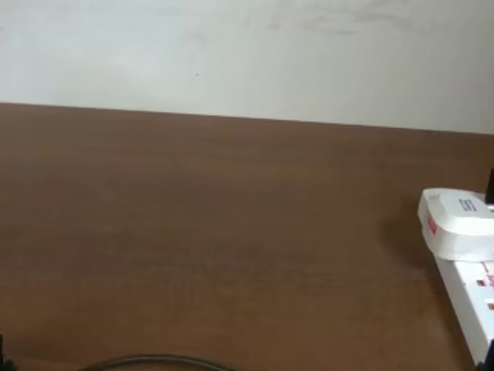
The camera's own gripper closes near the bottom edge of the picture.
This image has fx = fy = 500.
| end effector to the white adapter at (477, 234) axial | 23 cm. |
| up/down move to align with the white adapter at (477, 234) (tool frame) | Down 11 cm. |
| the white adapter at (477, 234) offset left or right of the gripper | Right 16 cm. |
